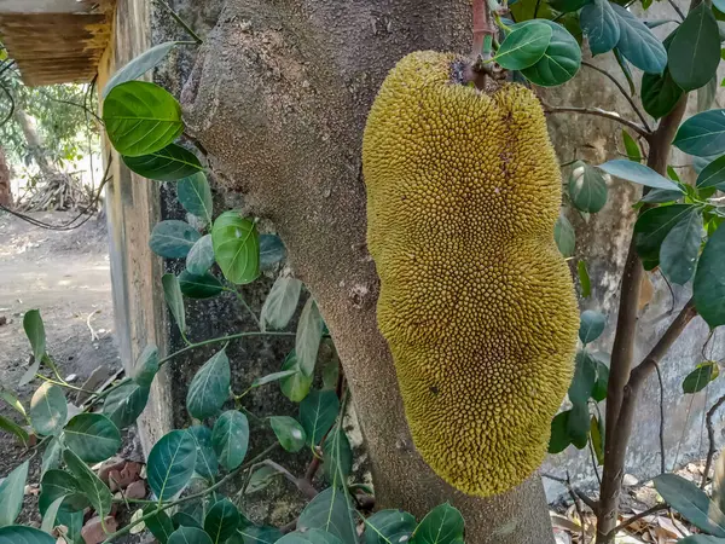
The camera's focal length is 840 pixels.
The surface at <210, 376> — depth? 120.1 cm.
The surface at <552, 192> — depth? 87.5 cm.
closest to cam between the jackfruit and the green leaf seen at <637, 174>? The jackfruit.
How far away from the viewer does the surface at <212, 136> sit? 94.0 cm.
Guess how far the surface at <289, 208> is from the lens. 96.2 cm.
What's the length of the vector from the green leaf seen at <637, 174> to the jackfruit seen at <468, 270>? 28.7 cm.
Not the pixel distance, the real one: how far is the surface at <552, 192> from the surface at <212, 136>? 38.0 cm.
